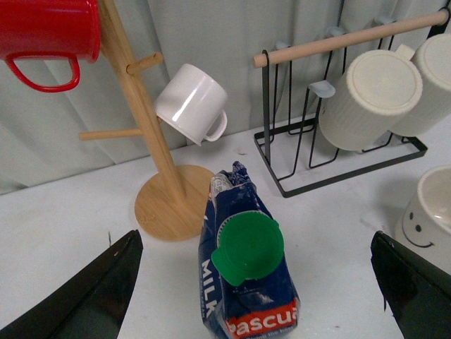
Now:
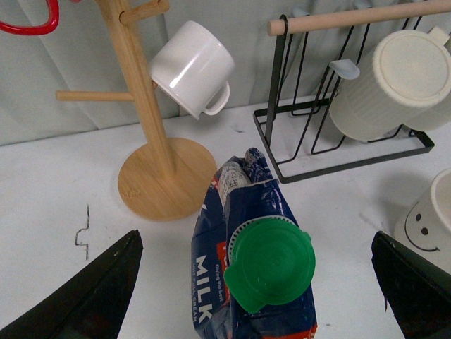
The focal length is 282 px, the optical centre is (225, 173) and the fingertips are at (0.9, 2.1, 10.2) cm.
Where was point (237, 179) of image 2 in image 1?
[222, 185]
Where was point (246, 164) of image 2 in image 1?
[231, 174]
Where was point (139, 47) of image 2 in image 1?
[144, 90]
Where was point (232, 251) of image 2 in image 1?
[219, 241]
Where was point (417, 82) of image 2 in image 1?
[388, 93]
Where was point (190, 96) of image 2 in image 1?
[191, 126]
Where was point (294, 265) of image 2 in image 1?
[266, 246]
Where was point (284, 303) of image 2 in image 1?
[262, 277]
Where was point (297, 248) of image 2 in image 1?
[268, 232]
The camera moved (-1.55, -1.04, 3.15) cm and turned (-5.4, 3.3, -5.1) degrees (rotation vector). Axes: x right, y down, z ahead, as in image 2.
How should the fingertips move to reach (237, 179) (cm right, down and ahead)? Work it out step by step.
Same point in image 1: (222, 185)
Lens distortion: small
Corrected for the turn = (222, 185) rotated by (5.4, -3.3, 5.1) degrees = (206, 157)
Parallax in x = 206 − 237 = -31 px
Pixels from centre = 206 − 225 = -19 px
Depth = (focal length × move right − pixels from centre × move ahead) ÷ parallax = (282 × (-1.55) − (-19) × 3.15) ÷ (-31) = (-437.1 − (-59.85)) ÷ (-31) = -377.25 ÷ (-31) = 12.2 cm
Right of the camera = (x − centre x) × depth ÷ focal length = (237 − 225) × 12.2 ÷ 282 = 0.5 cm
Down from the camera = (y − centre y) × depth ÷ focal length = (179 − 173) × 12.2 ÷ 282 = 0.3 cm
Offset = (right, down, depth) − fingertips = (0.5, 0.3, 12.2) − (0.9, 2.1, 10.2) = (-0.4, -1.8, 2.0) cm
Would the fingertips close on that exact spot? no
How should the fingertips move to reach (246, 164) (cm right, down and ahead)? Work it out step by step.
Same point in image 1: (231, 174)
Lens distortion: small
Corrected for the turn = (231, 174) rotated by (5.4, -3.3, 5.1) degrees = (216, 147)
Parallax in x = 216 − 246 = -30 px
Pixels from centre = 216 − 225 = -9 px
Depth = (focal length × move right − pixels from centre × move ahead) ÷ parallax = (282 × (-1.55) − (-9) × 3.15) ÷ (-30) = (-437.1 − (-28.35)) ÷ (-30) = -408.75 ÷ (-30) = 13.6 cm
Right of the camera = (x − centre x) × depth ÷ focal length = (246 − 225) × 13.6 ÷ 282 = 1.0 cm
Down from the camera = (y − centre y) × depth ÷ focal length = (164 − 173) × 13.6 ÷ 282 = -0.4 cm
Offset = (right, down, depth) − fingertips = (1.0, -0.4, 13.6) − (0.9, 2.1, 10.2) = (0.1, -2.5, 3.4) cm
Would the fingertips close on that exact spot? no
